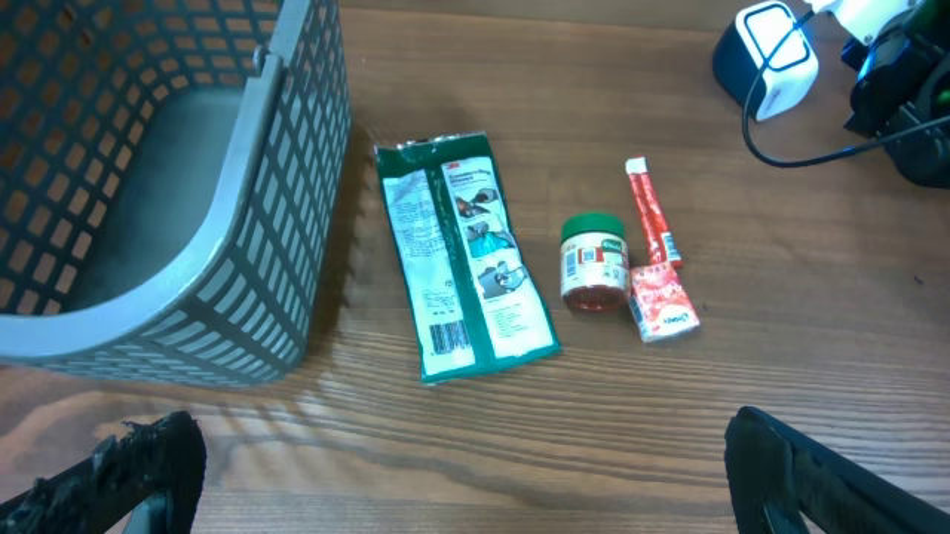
Tell me how far into the scene the teal packet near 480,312 sits, measured from the camera. Roughly is fine. Tell me briefly.
Answer:
Approximately 49 cm.
Is the target, the barcode near 450,335, left or right of where the fingers are? Tell me briefly.
Answer:
The barcode near 450,335? left.
Measured only along the gripper's pointing direction, how far away from the fingertips is the barcode near 450,335? Roughly is fine. Tell me briefly.
Answer:
Something like 32 cm.
